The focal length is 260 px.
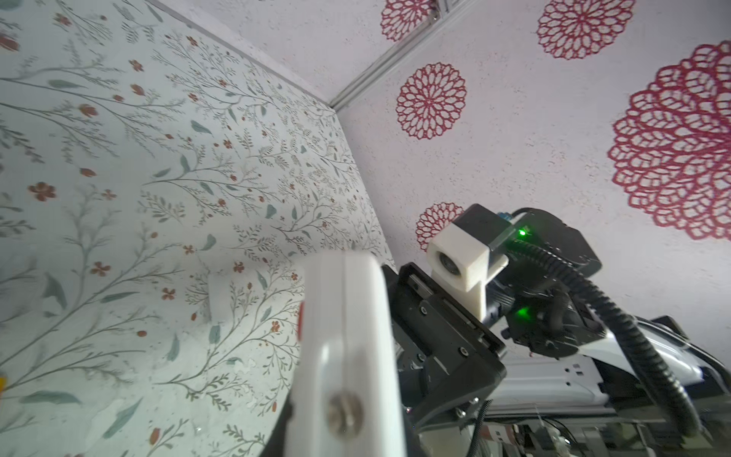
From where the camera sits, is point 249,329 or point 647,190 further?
point 647,190

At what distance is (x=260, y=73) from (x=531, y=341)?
26.72 inches

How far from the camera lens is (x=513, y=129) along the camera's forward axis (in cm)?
68.2

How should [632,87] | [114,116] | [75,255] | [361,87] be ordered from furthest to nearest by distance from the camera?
[361,87] > [632,87] > [114,116] > [75,255]

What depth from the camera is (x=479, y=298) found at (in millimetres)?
193

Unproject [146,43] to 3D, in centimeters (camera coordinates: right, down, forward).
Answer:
(-29.2, -25.5, 38.0)

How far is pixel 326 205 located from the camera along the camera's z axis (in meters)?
0.61

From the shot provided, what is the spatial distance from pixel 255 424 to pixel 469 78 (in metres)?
0.88

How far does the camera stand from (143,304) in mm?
260

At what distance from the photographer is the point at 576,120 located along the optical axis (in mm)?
616

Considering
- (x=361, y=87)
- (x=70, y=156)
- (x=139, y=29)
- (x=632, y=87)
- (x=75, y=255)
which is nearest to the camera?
(x=75, y=255)

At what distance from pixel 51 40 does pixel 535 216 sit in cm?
52.8

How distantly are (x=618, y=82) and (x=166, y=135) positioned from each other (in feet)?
2.98

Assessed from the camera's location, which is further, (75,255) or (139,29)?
(139,29)

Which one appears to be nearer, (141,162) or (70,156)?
(70,156)

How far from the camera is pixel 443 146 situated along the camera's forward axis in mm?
775

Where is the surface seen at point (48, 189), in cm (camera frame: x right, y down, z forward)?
(-27.2, -3.2, 23.5)

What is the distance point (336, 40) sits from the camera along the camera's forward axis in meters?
0.70

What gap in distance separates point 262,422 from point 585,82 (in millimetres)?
908

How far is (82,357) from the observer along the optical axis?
213mm

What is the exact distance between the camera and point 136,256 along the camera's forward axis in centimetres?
27.0

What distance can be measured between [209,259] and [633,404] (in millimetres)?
603

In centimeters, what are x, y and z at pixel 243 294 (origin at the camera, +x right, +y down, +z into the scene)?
(-13.8, 8.7, 35.1)
